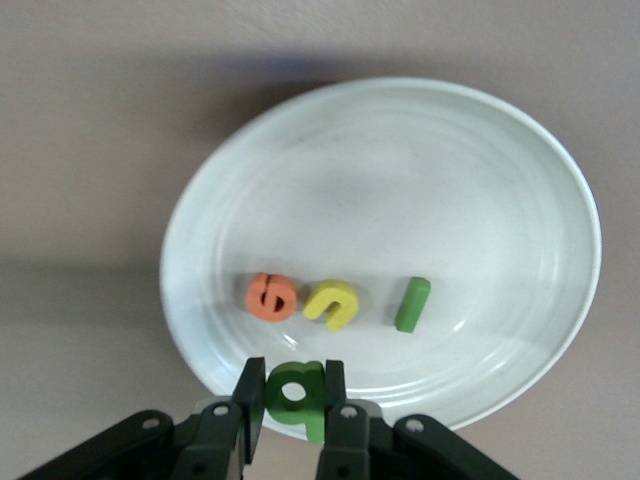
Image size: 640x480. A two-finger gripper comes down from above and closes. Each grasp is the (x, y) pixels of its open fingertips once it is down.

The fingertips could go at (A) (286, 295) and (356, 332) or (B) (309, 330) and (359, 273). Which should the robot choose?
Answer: B

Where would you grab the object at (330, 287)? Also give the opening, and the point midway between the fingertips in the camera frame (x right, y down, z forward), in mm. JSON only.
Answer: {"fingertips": [[304, 347], [366, 253]], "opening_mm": 66, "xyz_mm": [6, 32, 200]}

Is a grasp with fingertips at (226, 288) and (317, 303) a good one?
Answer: No

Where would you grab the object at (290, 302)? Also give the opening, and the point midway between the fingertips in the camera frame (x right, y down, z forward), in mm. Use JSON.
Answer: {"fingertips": [[248, 319], [297, 270]], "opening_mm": 40, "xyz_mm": [-26, 28, 198]}

